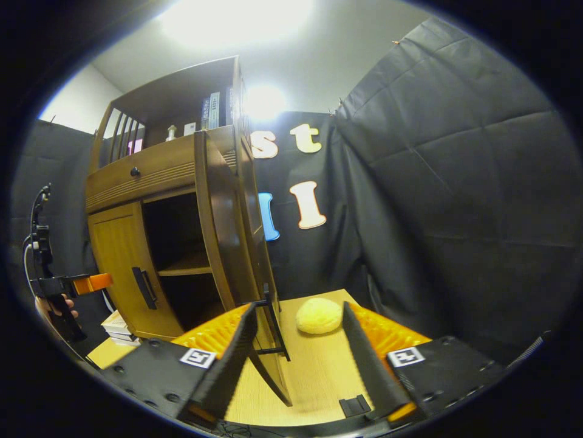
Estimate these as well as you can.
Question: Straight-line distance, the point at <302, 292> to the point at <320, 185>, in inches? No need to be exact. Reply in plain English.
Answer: The distance from the point at <302, 292> to the point at <320, 185> is 28 inches.

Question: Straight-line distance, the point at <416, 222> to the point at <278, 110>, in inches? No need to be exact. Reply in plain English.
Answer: The distance from the point at <416, 222> to the point at <278, 110> is 53 inches.

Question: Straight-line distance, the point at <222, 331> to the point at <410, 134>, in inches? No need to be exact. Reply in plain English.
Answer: The distance from the point at <222, 331> to the point at <410, 134> is 38 inches.

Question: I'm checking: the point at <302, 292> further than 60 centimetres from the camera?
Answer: yes

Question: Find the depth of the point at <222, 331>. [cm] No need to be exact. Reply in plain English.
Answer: The z-distance from the camera to the point at <222, 331> is 9 centimetres.

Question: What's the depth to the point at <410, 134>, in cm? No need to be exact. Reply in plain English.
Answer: The z-distance from the camera to the point at <410, 134> is 68 centimetres.

